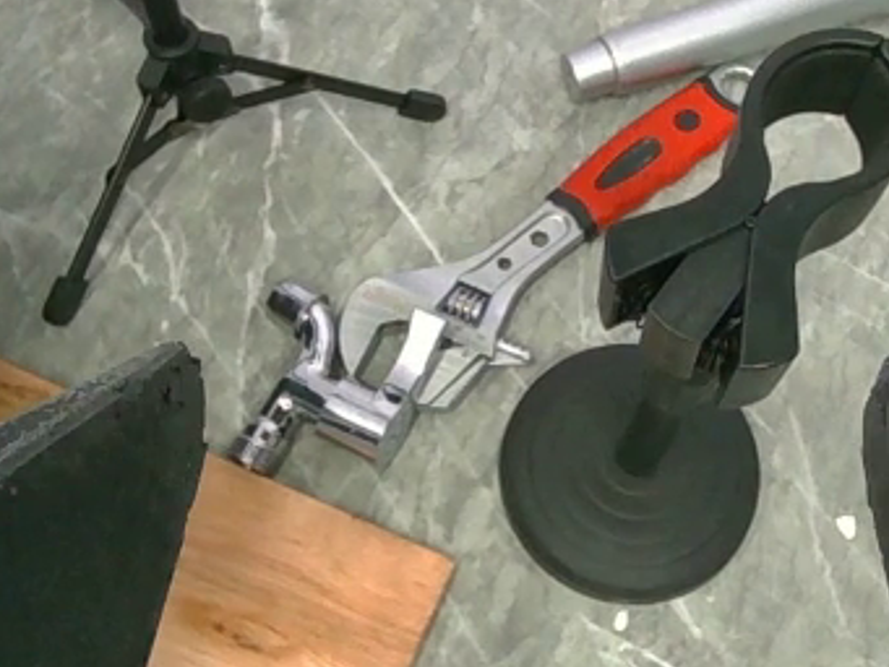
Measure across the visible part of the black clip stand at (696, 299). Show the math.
True span ≈ 5.0 cm
Endpoints: (602, 259), (799, 344)
Span in pixels = sqrt((799 - 602)^2 + (344 - 259)^2) = 215 px
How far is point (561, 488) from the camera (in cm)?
46.2
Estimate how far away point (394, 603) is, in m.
0.43
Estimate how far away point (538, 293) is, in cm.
51.5
